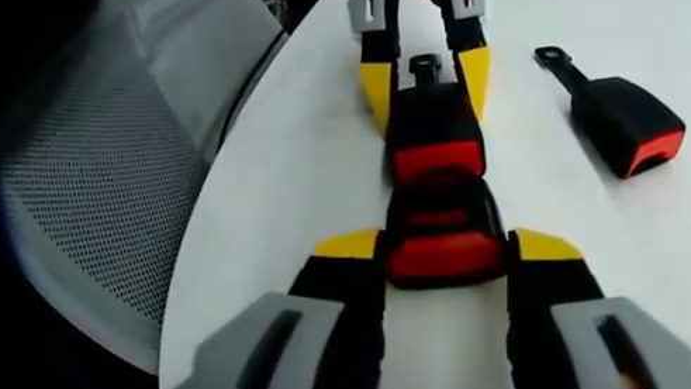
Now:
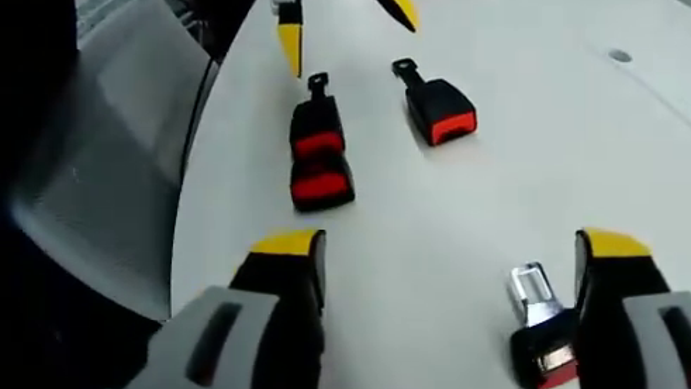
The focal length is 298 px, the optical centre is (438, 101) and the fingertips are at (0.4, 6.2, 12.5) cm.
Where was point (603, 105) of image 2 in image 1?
out of view
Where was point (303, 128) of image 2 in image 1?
[409, 131]
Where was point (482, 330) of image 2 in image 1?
out of view
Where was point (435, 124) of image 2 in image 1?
[642, 146]
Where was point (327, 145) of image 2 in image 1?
[458, 166]
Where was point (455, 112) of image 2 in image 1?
[662, 128]
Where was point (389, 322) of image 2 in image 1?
out of view
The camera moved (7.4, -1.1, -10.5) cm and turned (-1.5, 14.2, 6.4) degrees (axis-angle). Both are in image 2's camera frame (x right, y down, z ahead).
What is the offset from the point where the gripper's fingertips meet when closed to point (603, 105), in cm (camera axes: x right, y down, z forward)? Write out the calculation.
Match in image 1: out of view, so can't triangulate
Depth ≈ 30.4 cm
Right of the camera ≈ 18.8 cm
Down from the camera ≈ 0.4 cm
Offset = (right, down, depth) - fingertips = (18.8, 0.4, 30.4) - (0.4, 6.2, 12.5) = (18.4, -5.8, 17.9) cm
Would the fingertips close on that exact spot? no
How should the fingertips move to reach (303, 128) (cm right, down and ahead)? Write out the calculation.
Match in image 1: (409, 131)
Lens distortion: too large to triangulate
Depth ≈ 24.1 cm
Right of the camera ≈ -11.8 cm
Down from the camera ≈ 2.4 cm
Offset = (right, down, depth) - fingertips = (-11.8, 2.4, 24.1) - (0.4, 6.2, 12.5) = (-12.2, -3.8, 11.6) cm
Would the fingertips close on that exact spot? no
